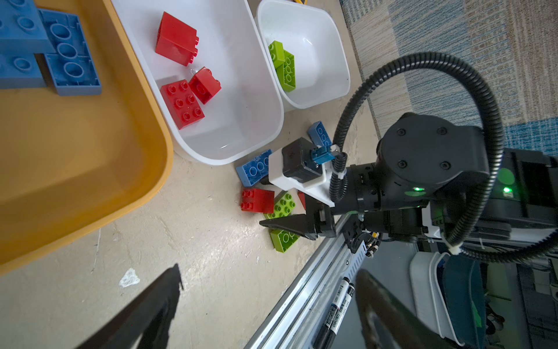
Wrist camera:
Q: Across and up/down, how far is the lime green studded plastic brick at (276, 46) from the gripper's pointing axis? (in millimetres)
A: You'd move 20 millimetres right and 113 millimetres up.
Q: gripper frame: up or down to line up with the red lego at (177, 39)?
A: Shift up.
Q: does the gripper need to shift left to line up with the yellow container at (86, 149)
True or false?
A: true
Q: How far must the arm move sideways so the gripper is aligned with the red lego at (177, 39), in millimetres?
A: 103 millimetres left, approximately.
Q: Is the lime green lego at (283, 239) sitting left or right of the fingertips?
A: Confirmed: right.
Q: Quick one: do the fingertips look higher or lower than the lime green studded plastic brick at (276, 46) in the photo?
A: In the photo, the fingertips appear lower than the lime green studded plastic brick at (276, 46).
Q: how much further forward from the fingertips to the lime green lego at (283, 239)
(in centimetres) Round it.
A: 18 centimetres forward.
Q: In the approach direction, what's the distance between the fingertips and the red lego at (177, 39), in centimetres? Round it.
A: Still 21 centimetres.
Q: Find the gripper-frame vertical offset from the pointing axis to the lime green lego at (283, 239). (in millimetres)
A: It's 152 millimetres down.
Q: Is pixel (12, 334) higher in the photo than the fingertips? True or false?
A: False.
